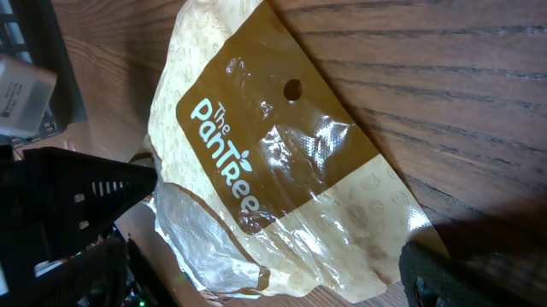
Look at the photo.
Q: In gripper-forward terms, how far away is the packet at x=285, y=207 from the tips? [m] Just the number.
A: 0.020
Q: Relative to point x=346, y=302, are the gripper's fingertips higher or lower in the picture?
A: higher
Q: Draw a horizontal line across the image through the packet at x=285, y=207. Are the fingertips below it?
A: yes
